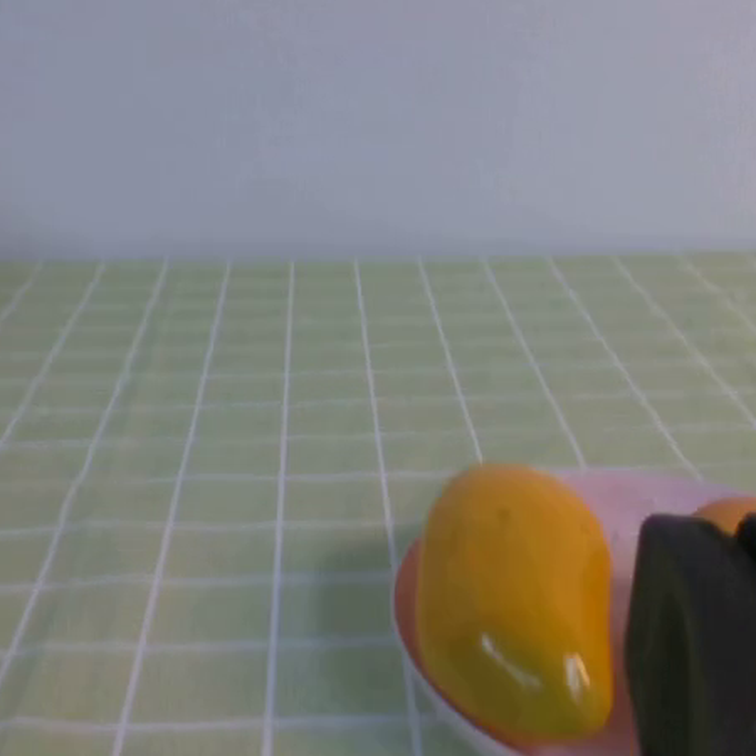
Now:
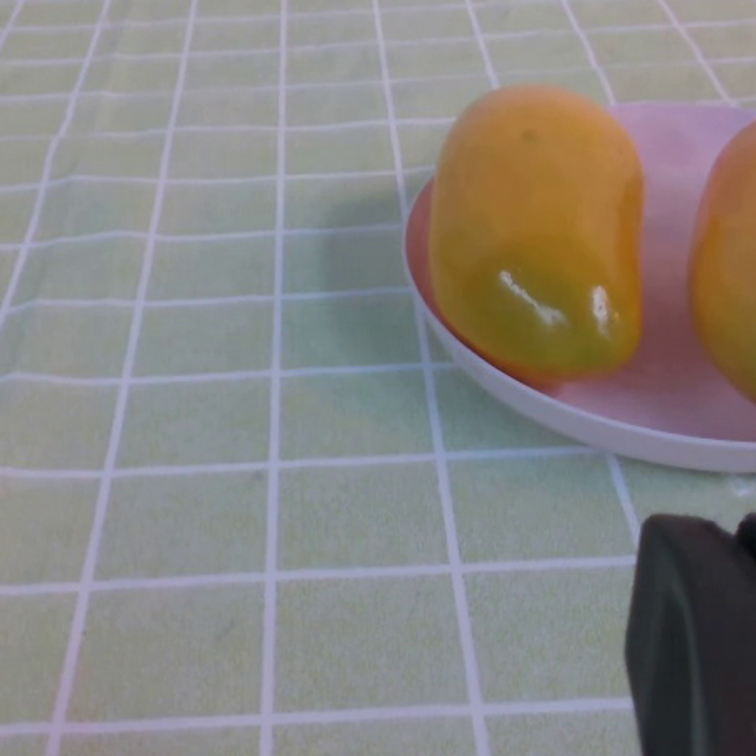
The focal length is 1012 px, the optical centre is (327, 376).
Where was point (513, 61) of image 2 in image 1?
[491, 421]
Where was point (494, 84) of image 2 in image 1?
[475, 443]
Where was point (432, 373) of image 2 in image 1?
[418, 727]
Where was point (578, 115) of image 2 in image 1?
[547, 487]
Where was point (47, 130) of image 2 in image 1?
[67, 474]
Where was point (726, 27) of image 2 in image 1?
[682, 397]
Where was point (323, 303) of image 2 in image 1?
[316, 651]
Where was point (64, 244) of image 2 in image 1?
[74, 586]
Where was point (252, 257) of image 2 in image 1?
[250, 603]
